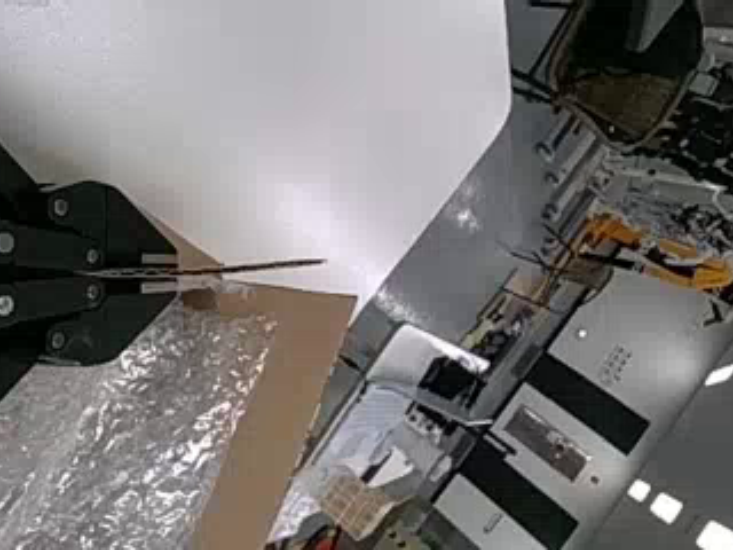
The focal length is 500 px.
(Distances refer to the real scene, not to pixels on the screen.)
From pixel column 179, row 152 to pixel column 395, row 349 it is 877 millimetres.
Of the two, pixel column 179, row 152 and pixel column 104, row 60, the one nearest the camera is pixel column 104, row 60.
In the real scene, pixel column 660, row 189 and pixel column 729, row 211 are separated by 939 millimetres, point to point.
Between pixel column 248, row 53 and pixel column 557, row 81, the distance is 1608 millimetres.
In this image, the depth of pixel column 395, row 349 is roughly 1141 millimetres.
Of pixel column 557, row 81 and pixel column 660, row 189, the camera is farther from pixel column 660, row 189.
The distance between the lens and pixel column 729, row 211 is 3510 millimetres.
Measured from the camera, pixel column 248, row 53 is 318 millimetres away.
